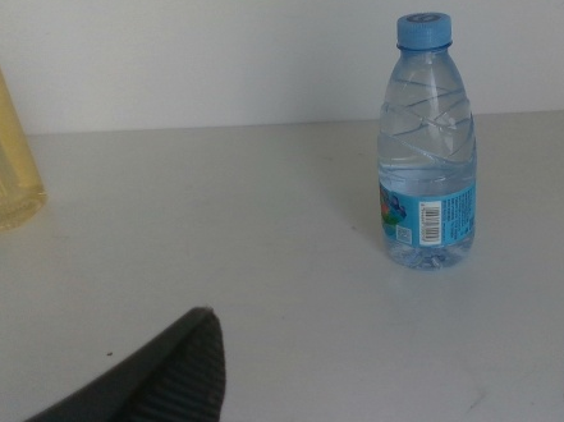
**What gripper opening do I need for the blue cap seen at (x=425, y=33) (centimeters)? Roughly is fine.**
approximately 3 cm

